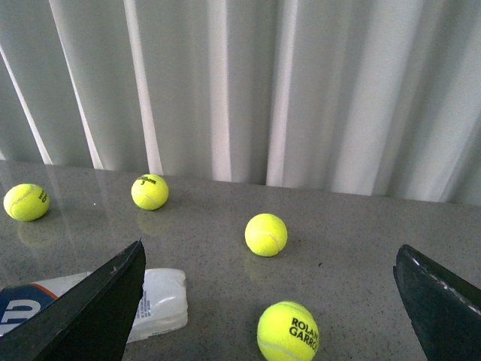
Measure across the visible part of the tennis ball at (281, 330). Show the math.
True size ≈ 6.4 cm
Edge pixels: (257, 330), (318, 330)
Size in pixels = 318 - 257 = 61 px
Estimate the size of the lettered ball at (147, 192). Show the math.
True size ≈ 6.7 cm
Edge pixels: (131, 192), (168, 192)
Size in pixels = 168 - 131 = 37 px
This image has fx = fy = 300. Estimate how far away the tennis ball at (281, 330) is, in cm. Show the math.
Distance from the camera = focal length × true size / size in pixels = 300 × 6.4 / 61 = 31.5 cm
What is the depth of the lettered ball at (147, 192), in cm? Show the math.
Distance from the camera = focal length × true size / size in pixels = 300 × 6.7 / 37 = 54.3 cm
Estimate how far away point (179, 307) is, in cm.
34.8
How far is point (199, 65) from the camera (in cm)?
59.3
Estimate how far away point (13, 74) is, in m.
0.607
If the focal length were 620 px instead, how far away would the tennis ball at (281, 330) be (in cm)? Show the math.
Distance from the camera = focal length × true size / size in pixels = 620 × 6.4 / 61 = 65.0 cm
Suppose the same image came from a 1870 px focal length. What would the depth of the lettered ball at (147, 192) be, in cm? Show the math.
Distance from the camera = focal length × true size / size in pixels = 1870 × 6.7 / 37 = 338.6 cm
